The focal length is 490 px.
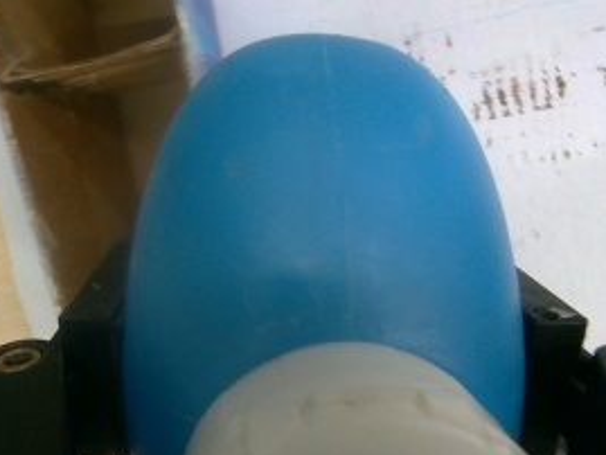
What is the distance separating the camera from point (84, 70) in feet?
0.850

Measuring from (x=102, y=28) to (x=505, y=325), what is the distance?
1.276ft

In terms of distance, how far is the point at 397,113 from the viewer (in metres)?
0.078

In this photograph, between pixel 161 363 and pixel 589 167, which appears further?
pixel 589 167

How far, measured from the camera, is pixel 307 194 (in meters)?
0.070

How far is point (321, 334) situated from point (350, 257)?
0.037 ft

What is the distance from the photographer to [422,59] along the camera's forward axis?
398 millimetres

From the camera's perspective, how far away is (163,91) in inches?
15.16

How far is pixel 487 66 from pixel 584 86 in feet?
0.254

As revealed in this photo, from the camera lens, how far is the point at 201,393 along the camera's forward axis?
0.065m

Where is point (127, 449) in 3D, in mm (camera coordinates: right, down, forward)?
(-28, 36, 75)

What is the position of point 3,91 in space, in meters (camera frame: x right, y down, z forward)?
(-0.152, -0.069, 0.230)

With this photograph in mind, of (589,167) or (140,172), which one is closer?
(140,172)

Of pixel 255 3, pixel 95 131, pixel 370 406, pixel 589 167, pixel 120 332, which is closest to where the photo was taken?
pixel 370 406

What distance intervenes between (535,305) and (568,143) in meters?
0.382

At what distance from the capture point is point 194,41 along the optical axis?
0.792 feet

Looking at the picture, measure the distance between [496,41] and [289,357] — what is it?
1.315ft

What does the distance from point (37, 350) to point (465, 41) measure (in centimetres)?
40.3

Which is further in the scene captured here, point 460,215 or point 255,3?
point 255,3

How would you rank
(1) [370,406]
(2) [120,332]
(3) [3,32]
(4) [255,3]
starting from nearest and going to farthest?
(1) [370,406] < (2) [120,332] < (3) [3,32] < (4) [255,3]

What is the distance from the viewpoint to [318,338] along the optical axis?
2.58 inches

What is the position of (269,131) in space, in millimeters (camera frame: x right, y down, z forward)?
(-5, -14, 72)

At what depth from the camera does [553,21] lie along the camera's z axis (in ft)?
1.307
